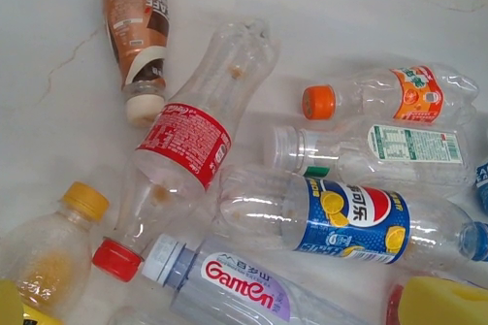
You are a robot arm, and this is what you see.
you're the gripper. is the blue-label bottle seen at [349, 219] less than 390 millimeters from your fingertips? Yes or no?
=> Yes.
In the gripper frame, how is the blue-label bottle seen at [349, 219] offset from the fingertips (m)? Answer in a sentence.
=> It's 0.099 meters to the right, 0.083 meters down and 0.151 meters forward.
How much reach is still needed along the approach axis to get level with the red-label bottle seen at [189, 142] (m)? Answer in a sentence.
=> Counting only the direction the gripper points, the red-label bottle seen at [189, 142] is ahead of the jaw tips by 0.176 meters.
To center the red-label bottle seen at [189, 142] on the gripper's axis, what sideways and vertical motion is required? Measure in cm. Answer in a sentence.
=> It's 1.3 centimeters to the left and 3.5 centimeters down in the gripper's frame.
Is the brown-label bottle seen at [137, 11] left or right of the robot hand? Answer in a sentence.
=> Measured against the claw, the brown-label bottle seen at [137, 11] lies left.
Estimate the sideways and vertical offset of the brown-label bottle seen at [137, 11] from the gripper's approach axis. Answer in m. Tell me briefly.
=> It's 0.060 meters to the left and 0.043 meters up.
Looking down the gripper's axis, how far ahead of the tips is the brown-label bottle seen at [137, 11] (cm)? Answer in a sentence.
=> The remaining forward travel before the fingers are even with the brown-label bottle seen at [137, 11] is 26.9 centimeters.
